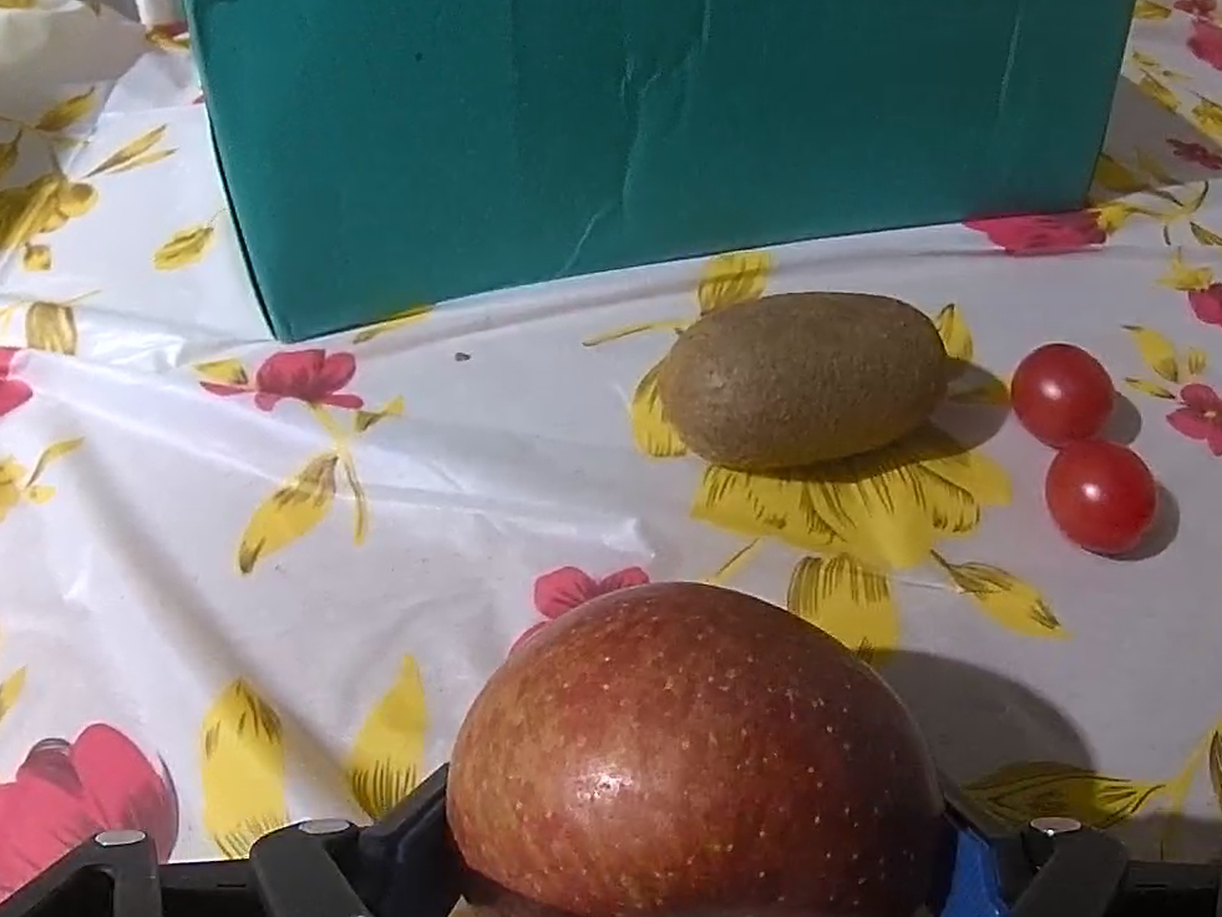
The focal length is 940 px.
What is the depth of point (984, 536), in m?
0.205
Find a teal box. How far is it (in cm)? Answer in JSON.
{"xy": [659, 109], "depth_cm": 22.7}
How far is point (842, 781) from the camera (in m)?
0.101
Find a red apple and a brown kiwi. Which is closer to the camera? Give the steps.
Red apple: at (696, 731), depth ≈ 10.0 cm
Brown kiwi: at (802, 395), depth ≈ 19.5 cm
Compare the depths: 10.0 < 19.5
Answer: red apple
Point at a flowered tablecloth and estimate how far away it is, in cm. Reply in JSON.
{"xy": [61, 507], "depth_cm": 20.4}
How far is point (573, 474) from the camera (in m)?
0.213
